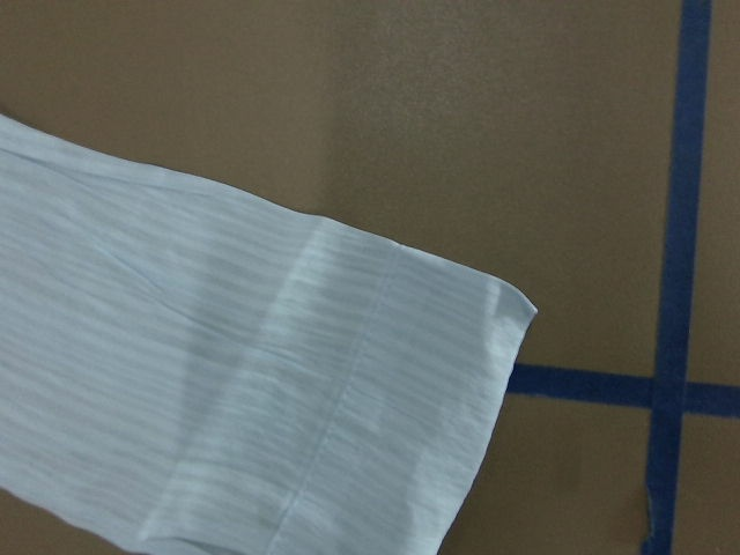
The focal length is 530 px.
**Question:** Does point (594, 385) fall at a range of less than 6.9 cm from the camera?
**Answer:** No

**Question:** Measure the straight-line distance from point (473, 501) to point (688, 190).
**Answer:** 12.3 cm

**Question:** Can the camera see the cuff right now?
**Answer:** Yes

